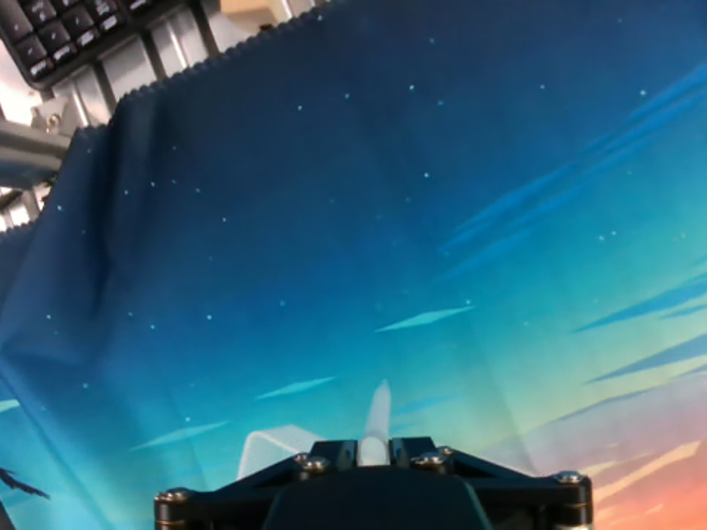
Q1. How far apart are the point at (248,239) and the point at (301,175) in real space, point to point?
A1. The distance is about 2.2 in.

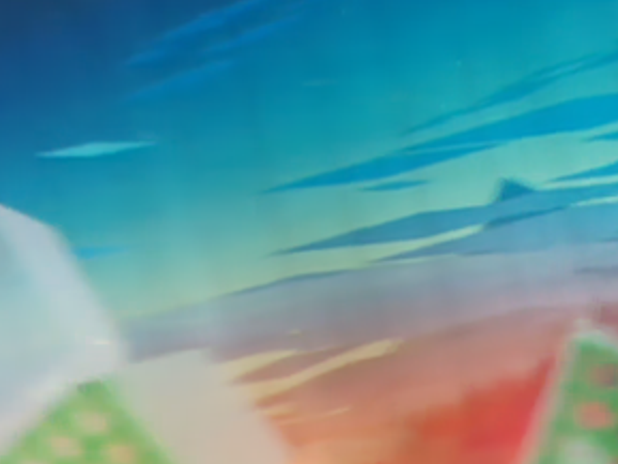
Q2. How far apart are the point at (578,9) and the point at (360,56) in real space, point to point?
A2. The distance is about 4.7 in.

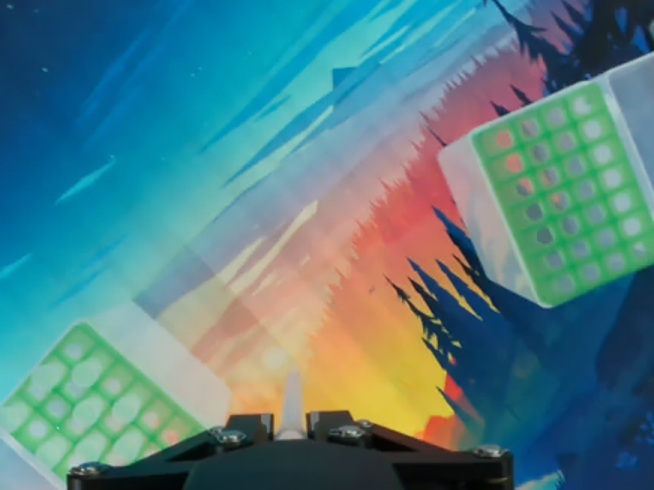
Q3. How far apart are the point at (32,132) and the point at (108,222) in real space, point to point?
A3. The distance is about 3.8 in.

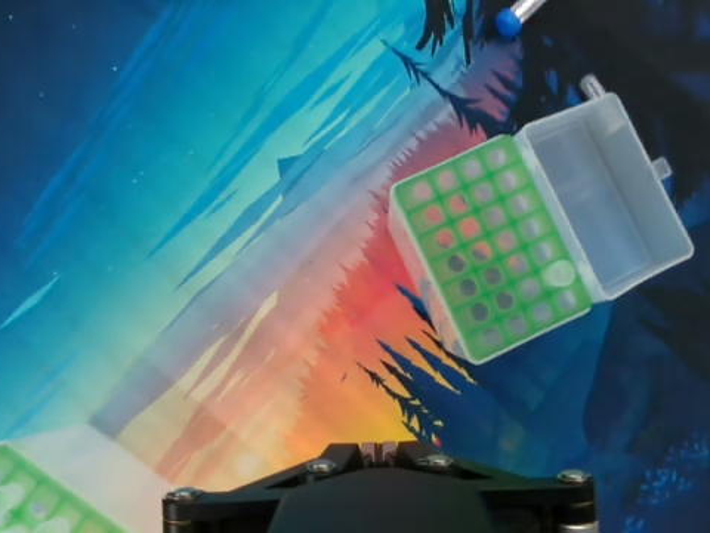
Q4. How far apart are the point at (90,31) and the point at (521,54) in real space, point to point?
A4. The distance is about 14.2 in.

